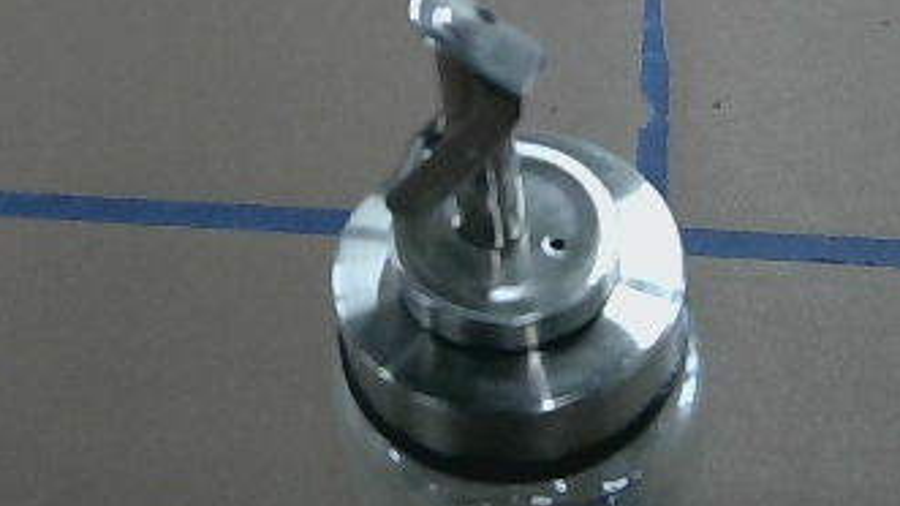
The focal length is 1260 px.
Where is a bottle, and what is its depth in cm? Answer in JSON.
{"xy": [515, 327], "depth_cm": 16.8}
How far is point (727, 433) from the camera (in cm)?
34.0
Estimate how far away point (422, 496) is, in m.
0.18
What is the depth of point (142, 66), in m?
0.45
